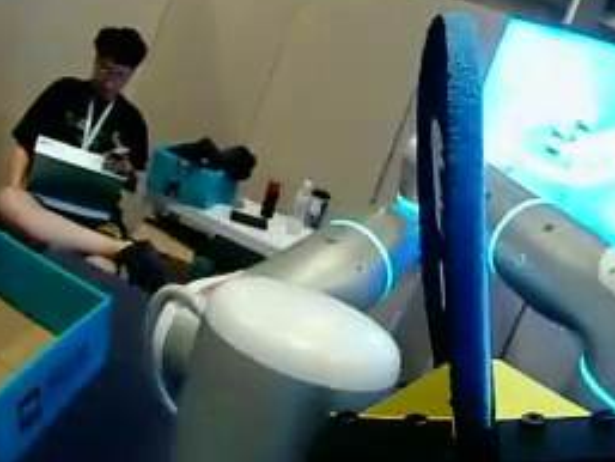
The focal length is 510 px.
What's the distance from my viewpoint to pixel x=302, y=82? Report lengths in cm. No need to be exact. Approximately 240 cm.
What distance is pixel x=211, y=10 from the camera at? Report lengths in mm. Approximately 2553 mm.
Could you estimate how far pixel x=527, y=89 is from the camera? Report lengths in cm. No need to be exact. Approximately 163 cm.
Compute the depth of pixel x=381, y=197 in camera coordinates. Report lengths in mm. Approximately 2303 mm.
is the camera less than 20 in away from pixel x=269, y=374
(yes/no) Yes.
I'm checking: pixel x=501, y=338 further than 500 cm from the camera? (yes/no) No.
